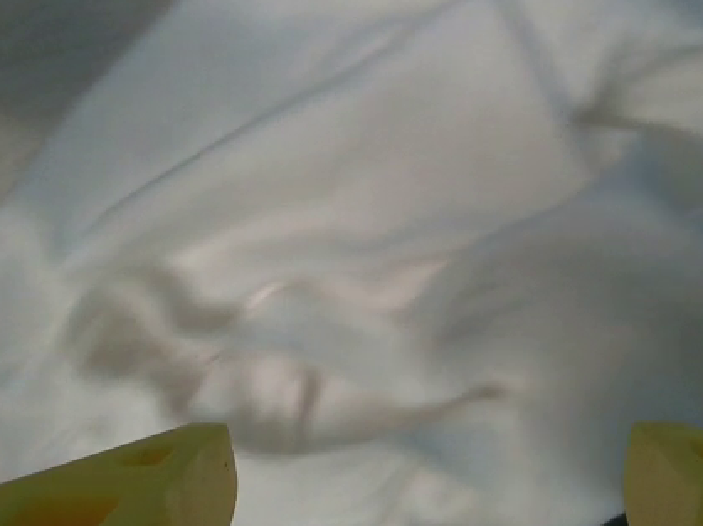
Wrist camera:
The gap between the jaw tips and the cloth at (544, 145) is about 12 centimetres.
